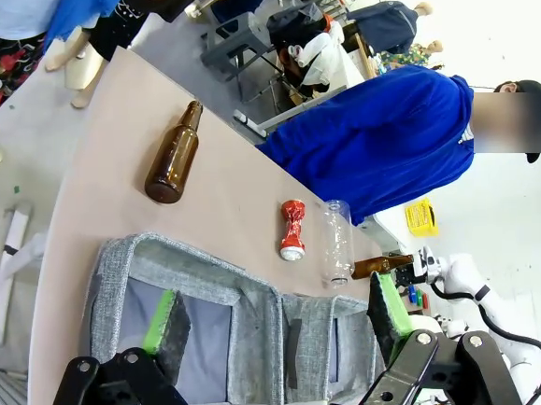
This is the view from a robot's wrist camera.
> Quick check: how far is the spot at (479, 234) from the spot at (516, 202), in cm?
57.8 centimeters.
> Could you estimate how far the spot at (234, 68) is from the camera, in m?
2.591 meters.
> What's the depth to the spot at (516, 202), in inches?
123.6 inches.
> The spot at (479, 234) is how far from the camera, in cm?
335.4 centimeters.
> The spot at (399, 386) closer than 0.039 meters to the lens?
No.
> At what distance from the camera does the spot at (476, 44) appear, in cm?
344.8 centimeters.
